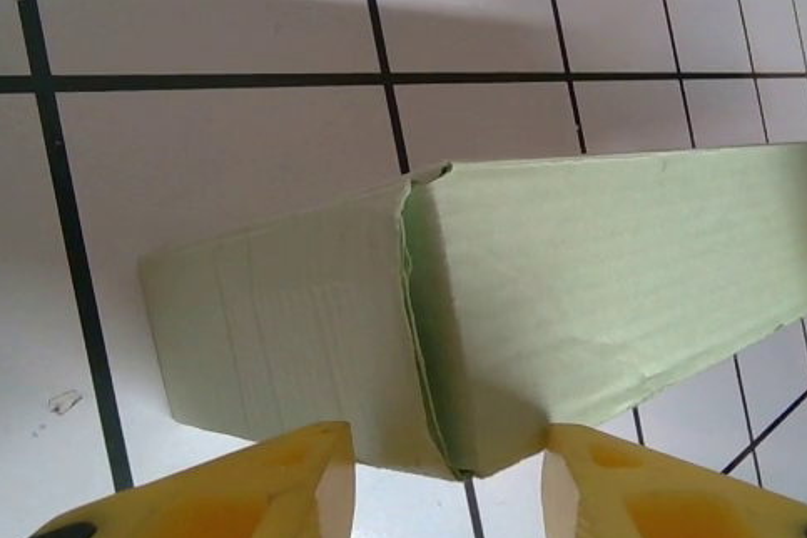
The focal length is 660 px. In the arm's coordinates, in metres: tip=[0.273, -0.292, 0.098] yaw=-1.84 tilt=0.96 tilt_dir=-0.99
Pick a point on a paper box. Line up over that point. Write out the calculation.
Paper box: at (607, 288)
Going straight down, the gripper lands at: (446, 456)
Offset right in the picture ≈ 0.022 m
Offset up in the picture ≈ 0.024 m
Picture right, in the arm's axes = (cos(yaw), sin(yaw)) = (cos(-1.84), sin(-1.84)) = (-0.266, -0.964)
Picture up, in the arm's axes = (-sin(yaw), cos(yaw)) = (0.964, -0.266)
Move = offset right × picture right + offset up × picture up = 0.022 × (-0.266, -0.964) + 0.024 × (0.964, -0.266) = (0.017, -0.028) m
Goal = tip + move = (0.273, -0.292) + (0.017, -0.028) = (0.290, -0.320) m
Distance to move = √(0.017² + (-0.028)²) = 0.033 m
Lined up already (within 0.02 m)? 0.033 ≥ 0.02, so no
